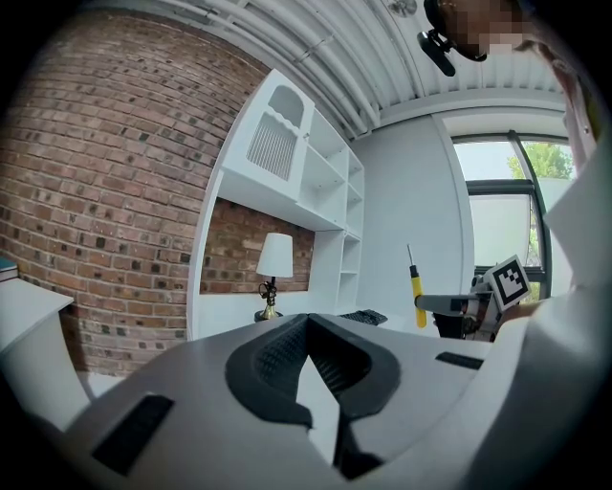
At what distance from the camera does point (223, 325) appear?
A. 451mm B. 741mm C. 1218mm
A
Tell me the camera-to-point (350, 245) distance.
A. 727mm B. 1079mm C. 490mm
B
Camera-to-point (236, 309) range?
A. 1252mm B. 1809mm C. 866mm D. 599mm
D
